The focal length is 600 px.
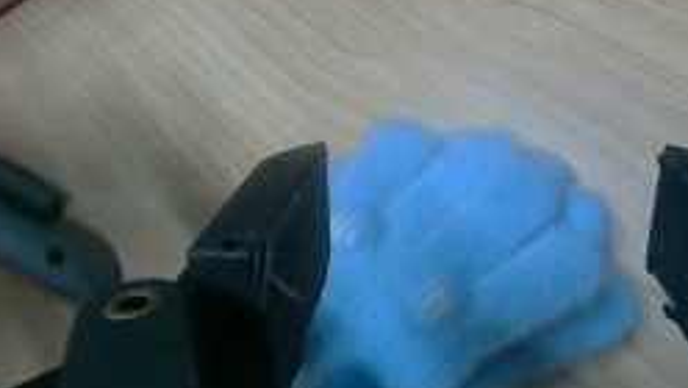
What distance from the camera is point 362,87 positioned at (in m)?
0.197

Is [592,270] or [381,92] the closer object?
[592,270]

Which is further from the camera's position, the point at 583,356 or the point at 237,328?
the point at 583,356

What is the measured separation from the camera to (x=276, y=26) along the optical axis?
224mm

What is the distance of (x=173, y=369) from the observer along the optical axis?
0.063m

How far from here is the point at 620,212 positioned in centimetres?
15.0

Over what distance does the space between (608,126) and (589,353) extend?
0.214 ft

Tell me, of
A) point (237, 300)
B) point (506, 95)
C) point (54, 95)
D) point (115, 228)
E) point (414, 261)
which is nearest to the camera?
point (237, 300)

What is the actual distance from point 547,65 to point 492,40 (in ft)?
0.069

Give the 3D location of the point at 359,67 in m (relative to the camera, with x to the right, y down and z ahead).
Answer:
(0.006, -0.042, 0.202)

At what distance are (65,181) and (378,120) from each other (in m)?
0.109

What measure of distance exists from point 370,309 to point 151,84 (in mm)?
143

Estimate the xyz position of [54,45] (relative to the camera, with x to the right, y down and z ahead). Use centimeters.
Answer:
(-11.5, -6.0, 25.7)

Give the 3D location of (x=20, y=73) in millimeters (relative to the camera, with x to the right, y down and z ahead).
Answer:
(-126, -48, 255)

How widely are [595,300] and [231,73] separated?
0.146m

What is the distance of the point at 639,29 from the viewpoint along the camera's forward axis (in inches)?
6.87

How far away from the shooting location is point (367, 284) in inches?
5.09

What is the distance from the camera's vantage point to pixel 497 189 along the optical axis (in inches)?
5.60

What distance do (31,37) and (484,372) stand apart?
0.232 m

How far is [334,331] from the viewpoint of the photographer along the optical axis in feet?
0.408

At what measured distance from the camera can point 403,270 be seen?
12.9cm

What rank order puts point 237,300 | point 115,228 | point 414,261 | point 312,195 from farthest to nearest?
point 115,228 → point 414,261 → point 312,195 → point 237,300

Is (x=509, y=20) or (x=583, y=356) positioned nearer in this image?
(x=583, y=356)
